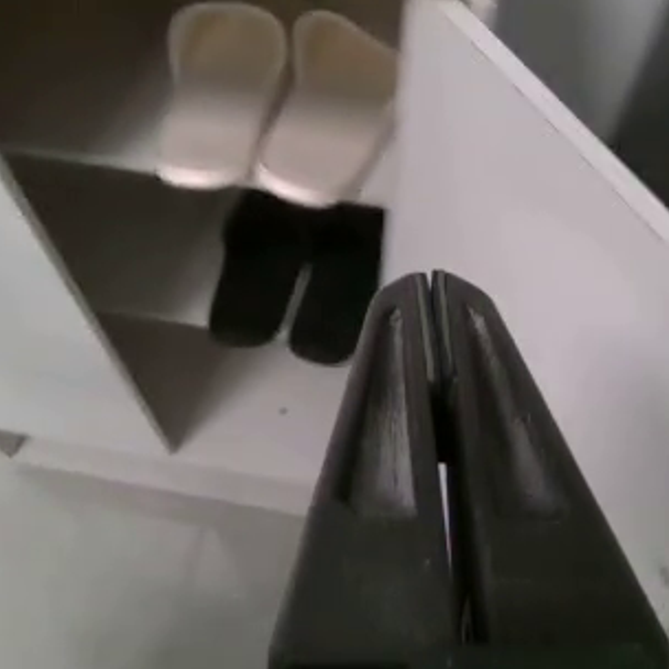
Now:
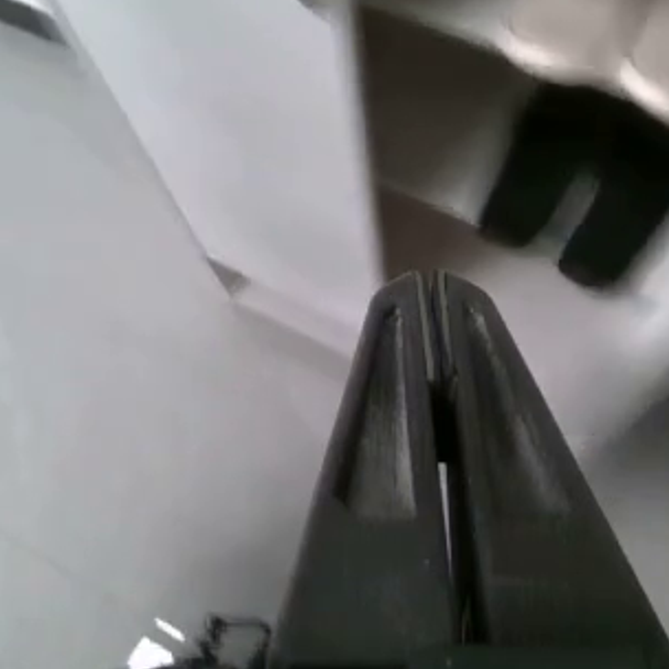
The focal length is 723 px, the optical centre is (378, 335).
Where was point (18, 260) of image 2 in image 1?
out of view
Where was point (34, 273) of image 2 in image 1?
out of view
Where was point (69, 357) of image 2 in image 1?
out of view
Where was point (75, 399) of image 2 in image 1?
out of view
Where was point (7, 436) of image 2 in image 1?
out of view
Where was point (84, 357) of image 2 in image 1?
out of view
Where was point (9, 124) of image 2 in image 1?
out of view
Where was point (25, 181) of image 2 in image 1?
out of view
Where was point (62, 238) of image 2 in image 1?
out of view
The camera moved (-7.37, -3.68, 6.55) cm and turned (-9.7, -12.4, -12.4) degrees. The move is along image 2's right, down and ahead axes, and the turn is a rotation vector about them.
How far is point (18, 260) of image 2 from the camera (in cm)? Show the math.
Same point in image 1: out of view, so can't triangulate
Estimated depth ≈ 107.4 cm
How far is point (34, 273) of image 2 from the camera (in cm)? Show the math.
Same point in image 1: out of view, so can't triangulate
Estimated depth ≈ 106.2 cm
